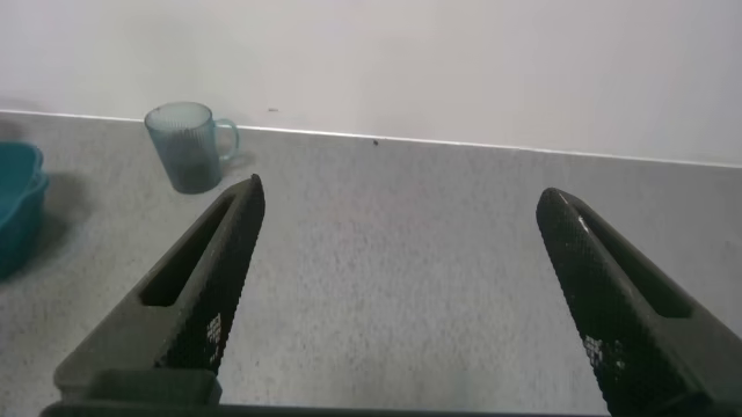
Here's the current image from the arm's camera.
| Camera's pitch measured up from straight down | 49° |
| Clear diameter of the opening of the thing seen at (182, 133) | 3 inches |
